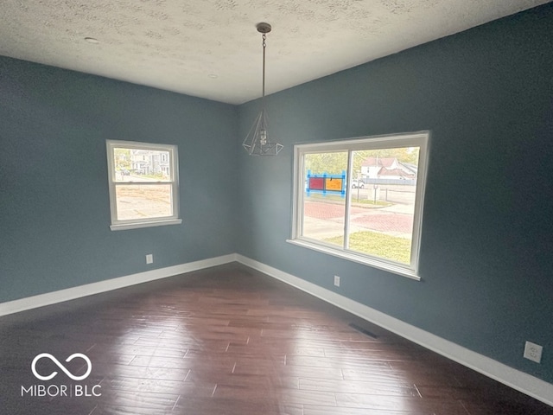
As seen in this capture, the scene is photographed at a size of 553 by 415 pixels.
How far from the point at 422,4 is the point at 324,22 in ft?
2.20

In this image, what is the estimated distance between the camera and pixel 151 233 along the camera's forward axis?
12.6 feet

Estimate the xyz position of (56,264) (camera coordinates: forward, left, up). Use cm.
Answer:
(312, 263, -68)

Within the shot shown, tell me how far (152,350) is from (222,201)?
2625mm

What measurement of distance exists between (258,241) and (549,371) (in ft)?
11.1

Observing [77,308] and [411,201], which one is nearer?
[411,201]

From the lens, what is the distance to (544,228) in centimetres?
180

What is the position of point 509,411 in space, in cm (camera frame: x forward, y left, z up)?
(176, -157, -137)

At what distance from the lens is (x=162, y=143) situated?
149 inches

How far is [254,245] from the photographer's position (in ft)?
14.5

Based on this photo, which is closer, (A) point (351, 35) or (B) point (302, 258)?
(A) point (351, 35)

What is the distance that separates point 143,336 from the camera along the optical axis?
252 cm

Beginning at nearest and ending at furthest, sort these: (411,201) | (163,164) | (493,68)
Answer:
1. (493,68)
2. (411,201)
3. (163,164)

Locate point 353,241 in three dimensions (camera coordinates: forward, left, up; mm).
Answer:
(3094, -915, -404)

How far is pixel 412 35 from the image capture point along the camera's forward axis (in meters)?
2.17

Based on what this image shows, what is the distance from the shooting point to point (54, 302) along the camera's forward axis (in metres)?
3.13

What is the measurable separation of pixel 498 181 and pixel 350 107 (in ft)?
5.07

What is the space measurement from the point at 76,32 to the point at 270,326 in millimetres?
3205

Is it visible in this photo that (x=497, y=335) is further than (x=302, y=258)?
No

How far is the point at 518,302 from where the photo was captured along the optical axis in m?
1.93

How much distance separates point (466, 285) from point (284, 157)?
2542 millimetres

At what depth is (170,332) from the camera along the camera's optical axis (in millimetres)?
2596

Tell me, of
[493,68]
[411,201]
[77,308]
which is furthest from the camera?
[77,308]
